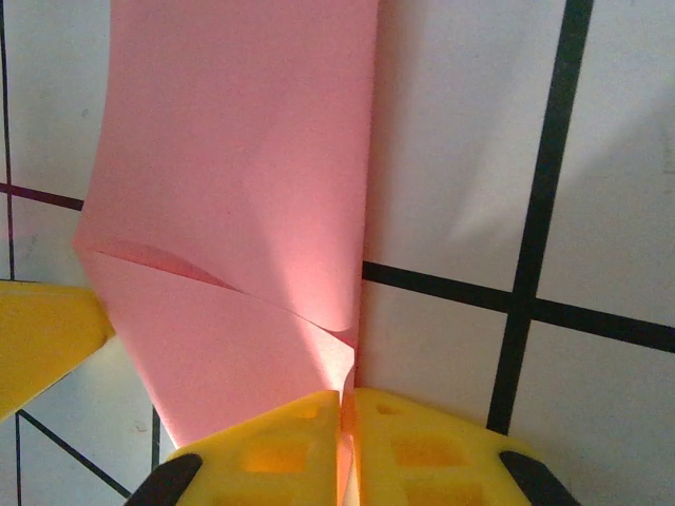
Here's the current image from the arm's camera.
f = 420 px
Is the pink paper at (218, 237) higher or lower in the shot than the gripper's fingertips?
higher
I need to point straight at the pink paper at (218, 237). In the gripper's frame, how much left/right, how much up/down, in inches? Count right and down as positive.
[-1.3, -1.1]
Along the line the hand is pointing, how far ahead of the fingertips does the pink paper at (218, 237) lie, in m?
0.031
